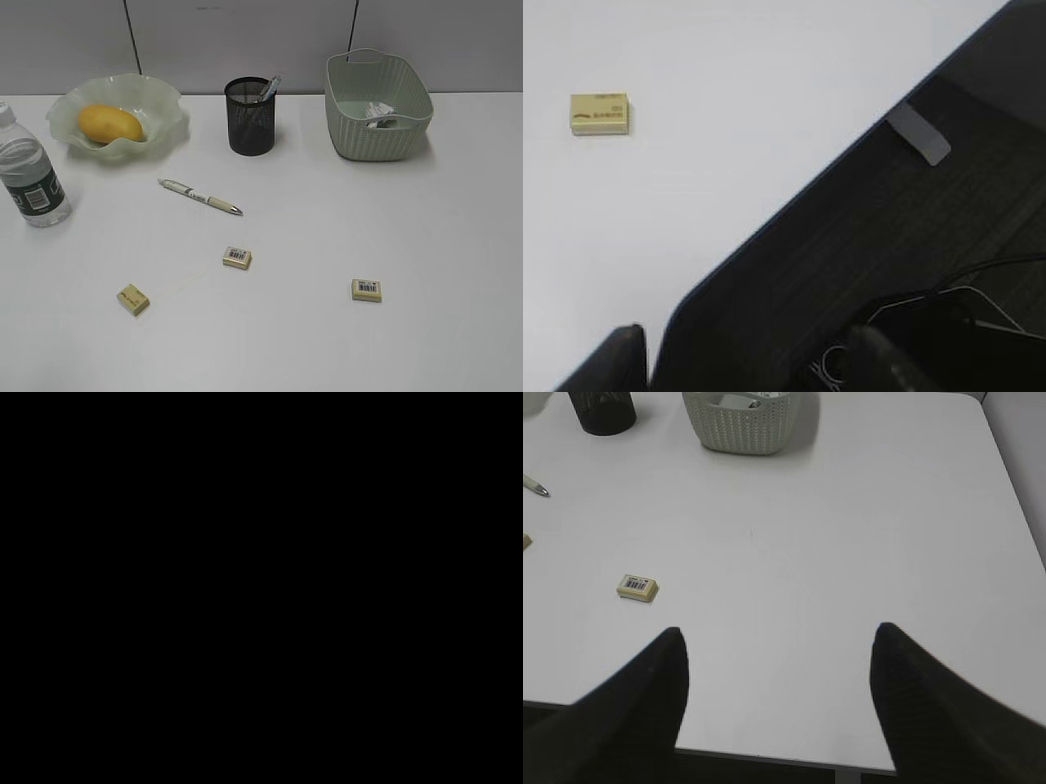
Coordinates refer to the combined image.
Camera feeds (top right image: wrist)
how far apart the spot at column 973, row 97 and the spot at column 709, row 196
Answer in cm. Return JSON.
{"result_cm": 94.3}
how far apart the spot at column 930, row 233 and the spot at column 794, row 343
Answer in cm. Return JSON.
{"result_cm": 30.4}
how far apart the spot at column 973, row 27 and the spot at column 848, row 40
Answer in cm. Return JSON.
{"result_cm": 8.4}
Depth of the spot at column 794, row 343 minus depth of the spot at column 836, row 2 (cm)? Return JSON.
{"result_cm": 56.2}
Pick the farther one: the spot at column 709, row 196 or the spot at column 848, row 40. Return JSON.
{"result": "spot at column 848, row 40"}
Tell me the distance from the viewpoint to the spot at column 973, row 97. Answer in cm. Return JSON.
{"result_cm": 118.1}
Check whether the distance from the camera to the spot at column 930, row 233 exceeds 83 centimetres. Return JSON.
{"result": true}
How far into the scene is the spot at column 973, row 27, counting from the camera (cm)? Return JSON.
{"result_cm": 41.3}
